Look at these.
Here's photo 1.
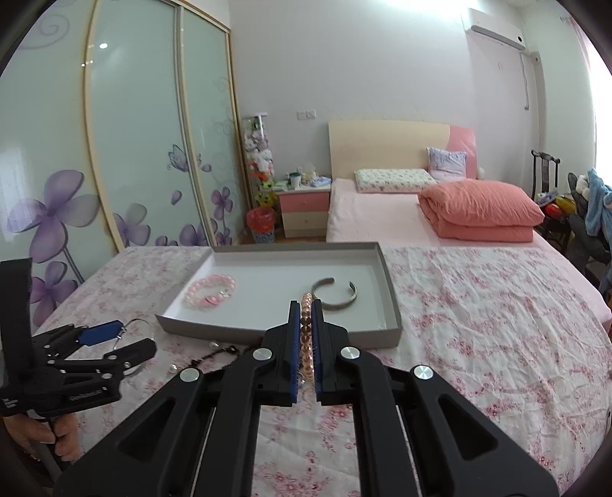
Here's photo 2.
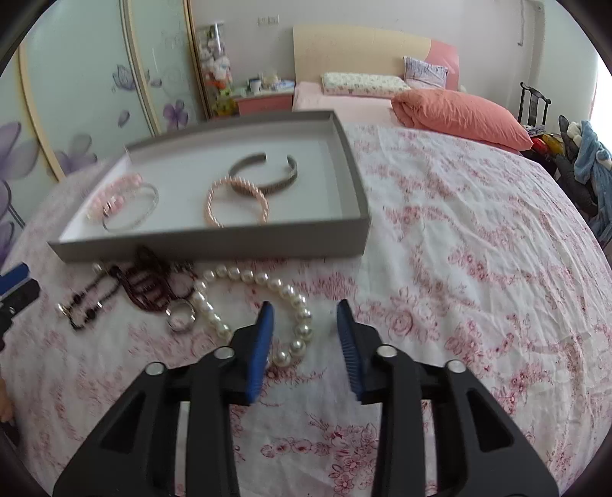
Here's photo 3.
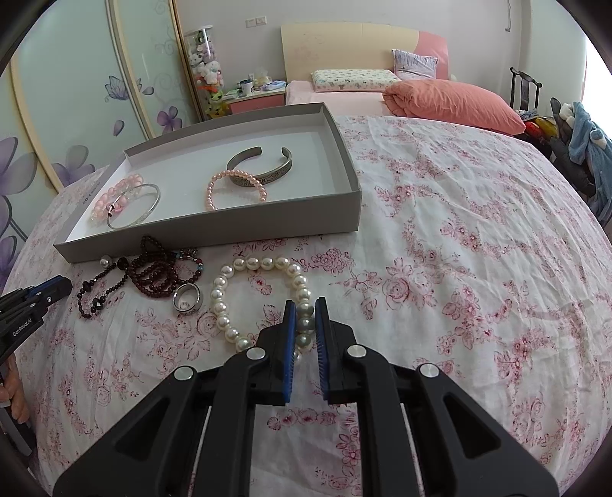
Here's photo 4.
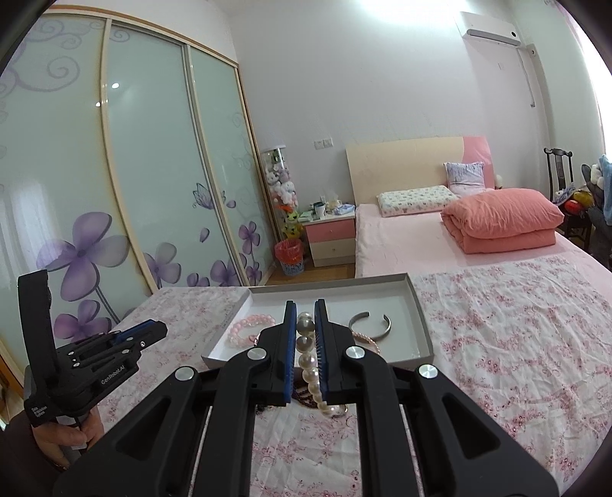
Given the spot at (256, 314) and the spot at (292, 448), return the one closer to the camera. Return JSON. {"answer": "spot at (292, 448)"}
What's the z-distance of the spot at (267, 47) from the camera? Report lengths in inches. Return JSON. {"answer_in": 70.3}
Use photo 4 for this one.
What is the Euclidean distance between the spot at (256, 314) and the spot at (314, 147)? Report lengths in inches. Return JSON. {"answer_in": 79.9}
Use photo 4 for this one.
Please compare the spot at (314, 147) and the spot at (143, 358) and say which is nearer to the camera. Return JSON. {"answer": "spot at (143, 358)"}
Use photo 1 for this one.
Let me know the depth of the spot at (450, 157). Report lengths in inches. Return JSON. {"answer_in": 68.7}
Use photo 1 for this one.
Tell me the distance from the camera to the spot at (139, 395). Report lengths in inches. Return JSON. {"answer_in": 7.5}
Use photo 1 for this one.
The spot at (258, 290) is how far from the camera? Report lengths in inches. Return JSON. {"answer_in": 14.4}
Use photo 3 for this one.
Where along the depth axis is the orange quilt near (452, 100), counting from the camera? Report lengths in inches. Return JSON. {"answer_in": 29.3}
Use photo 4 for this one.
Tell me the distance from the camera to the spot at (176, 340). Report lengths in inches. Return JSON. {"answer_in": 15.9}
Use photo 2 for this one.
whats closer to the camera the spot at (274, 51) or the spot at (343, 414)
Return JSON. {"answer": "spot at (343, 414)"}
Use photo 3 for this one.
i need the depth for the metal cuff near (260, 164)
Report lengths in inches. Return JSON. {"answer_in": 9.1}
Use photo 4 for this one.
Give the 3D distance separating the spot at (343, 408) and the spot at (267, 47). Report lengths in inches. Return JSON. {"answer_in": 110.1}
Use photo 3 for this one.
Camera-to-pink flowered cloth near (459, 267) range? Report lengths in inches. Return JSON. {"answer_in": 5.3}
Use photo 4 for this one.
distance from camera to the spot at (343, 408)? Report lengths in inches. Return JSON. {"answer_in": 8.9}
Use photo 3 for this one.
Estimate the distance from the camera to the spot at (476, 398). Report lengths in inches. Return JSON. {"answer_in": 3.2}
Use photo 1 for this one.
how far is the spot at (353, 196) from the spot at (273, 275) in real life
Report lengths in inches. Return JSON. {"answer_in": 55.9}
